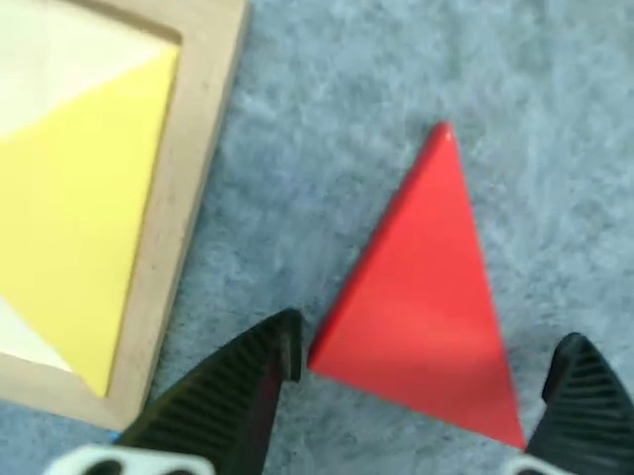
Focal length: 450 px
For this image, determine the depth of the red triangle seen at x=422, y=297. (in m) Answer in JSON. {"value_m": 0.106}
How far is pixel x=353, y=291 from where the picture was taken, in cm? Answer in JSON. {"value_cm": 10.6}
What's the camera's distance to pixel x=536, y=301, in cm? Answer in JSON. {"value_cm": 11.3}
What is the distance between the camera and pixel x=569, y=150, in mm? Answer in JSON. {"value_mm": 96}
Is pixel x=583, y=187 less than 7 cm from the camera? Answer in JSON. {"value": false}
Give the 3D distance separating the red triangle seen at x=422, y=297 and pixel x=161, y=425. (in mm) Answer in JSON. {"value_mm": 61}
